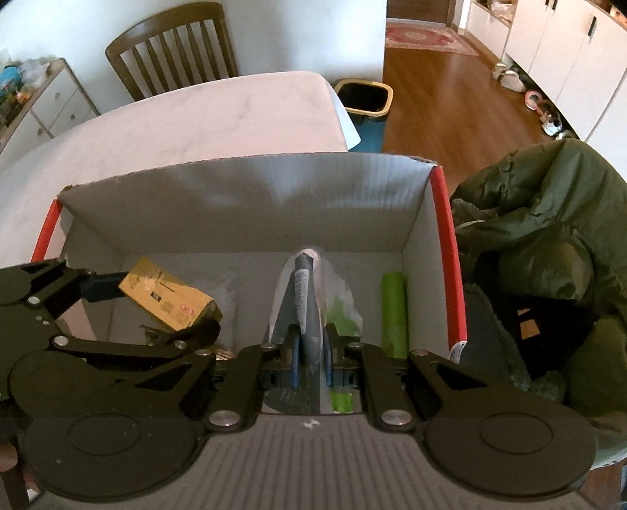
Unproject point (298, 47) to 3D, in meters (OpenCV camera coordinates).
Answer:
(-0.066, -0.739, 0.772)

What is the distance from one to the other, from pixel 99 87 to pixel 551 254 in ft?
4.48

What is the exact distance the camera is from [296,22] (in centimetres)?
68.1

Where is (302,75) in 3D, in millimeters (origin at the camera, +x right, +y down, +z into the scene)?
(-21, -259, 331)

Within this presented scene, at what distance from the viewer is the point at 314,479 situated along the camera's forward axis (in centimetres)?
4.1

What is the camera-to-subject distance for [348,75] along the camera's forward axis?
90.4 cm

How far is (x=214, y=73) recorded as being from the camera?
751 millimetres

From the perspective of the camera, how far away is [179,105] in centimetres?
32.8

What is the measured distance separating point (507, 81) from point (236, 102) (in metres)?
1.88

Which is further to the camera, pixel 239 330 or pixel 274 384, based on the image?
pixel 239 330

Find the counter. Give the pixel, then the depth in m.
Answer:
[196, 118], 0.312 m

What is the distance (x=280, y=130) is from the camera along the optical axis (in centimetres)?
29.2

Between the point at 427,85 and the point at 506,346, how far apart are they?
1.43 metres

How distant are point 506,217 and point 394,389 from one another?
41.7cm

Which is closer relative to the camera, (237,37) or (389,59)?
(237,37)

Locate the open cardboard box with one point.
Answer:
[235,204]

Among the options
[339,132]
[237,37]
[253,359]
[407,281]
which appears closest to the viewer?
[253,359]

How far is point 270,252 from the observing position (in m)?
0.23

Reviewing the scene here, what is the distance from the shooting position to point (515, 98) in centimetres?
125.8
